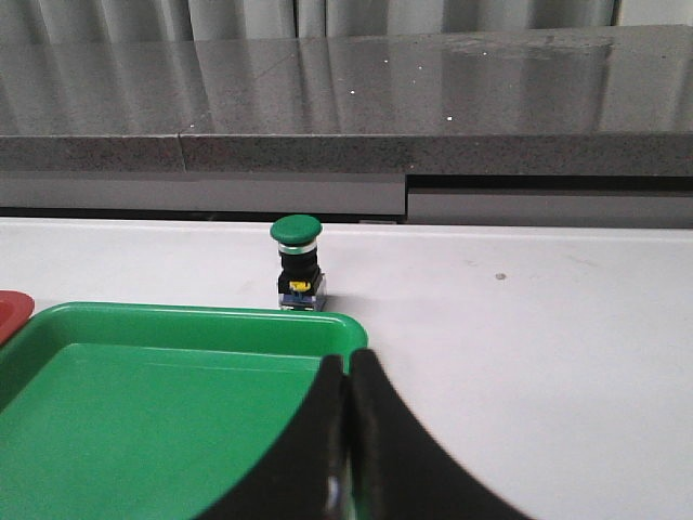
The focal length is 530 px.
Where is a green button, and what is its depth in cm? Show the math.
Position in the image: (295, 230)
Edges: (271, 230), (321, 230)
Apparent span = 321 − 271 = 50 px
True span ≈ 3.6 cm
Depth = focal length × true span ÷ apparent span = 530 × 3.6 ÷ 50 = 38.2 cm
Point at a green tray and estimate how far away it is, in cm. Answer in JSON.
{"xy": [141, 408], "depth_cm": 34.5}
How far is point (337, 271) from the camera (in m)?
0.48
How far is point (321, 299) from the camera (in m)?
0.42
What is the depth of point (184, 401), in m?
0.35
